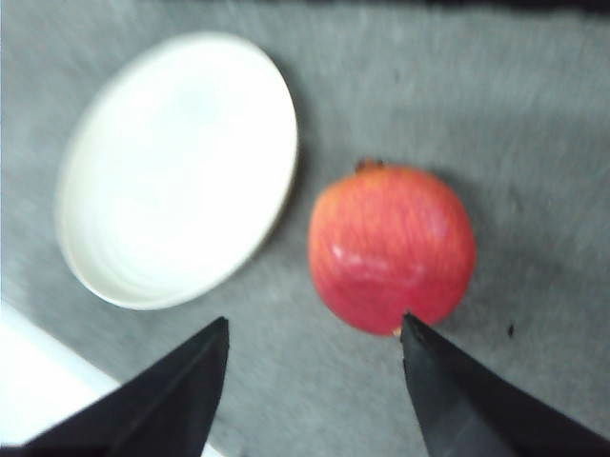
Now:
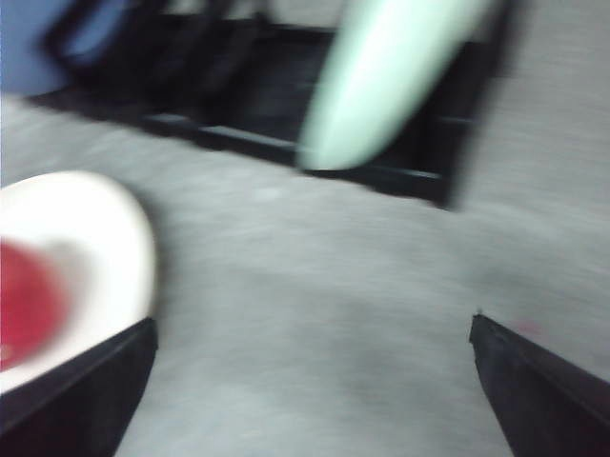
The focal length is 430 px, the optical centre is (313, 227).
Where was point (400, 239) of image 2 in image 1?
[546, 62]
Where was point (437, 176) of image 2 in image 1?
out of view
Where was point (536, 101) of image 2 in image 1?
out of view
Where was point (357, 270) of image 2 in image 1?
[500, 100]
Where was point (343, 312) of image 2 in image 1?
[488, 142]
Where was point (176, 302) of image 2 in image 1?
[316, 154]
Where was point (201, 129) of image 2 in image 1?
out of view
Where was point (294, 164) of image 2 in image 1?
[419, 3]
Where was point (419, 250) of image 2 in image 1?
[569, 70]
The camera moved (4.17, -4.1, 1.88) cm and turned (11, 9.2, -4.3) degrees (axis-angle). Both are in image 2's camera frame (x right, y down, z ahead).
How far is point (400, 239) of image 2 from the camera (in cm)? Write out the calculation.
Match in image 1: (546, 62)
Lens distortion: small
Without the rotation = (546, 62) rotated by (-11, -9.2, 4.3) degrees = (462, 172)
Shift in y = 172 − 239 = -67 px
Pixels from centre = 172 − 227 = -55 px
Depth = (focal length × move down − pixels from centre × move ahead) ÷ shift = (430 × (-4.1) − (-55) × 1.88) ÷ (-67) = (-1763 − (-103.4)) ÷ (-67) = -1659.6 ÷ (-67) = 24.8 cm
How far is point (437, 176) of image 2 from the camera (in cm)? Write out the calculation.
Match in image 1: out of view, so can't triangulate
Depth ≈ 23.2 cm
